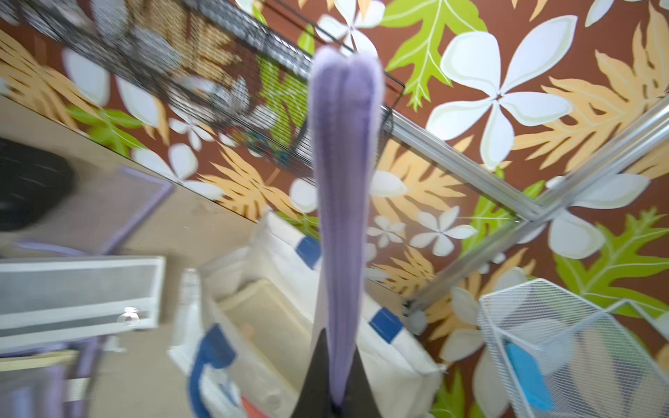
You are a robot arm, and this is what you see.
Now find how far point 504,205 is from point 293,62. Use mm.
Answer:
493 mm
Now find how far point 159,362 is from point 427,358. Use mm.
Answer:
395 mm
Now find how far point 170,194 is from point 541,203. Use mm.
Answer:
804 mm
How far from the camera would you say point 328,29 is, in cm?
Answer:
36.9 cm
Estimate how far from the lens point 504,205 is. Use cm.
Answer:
49.9 cm
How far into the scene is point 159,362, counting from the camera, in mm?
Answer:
360 mm
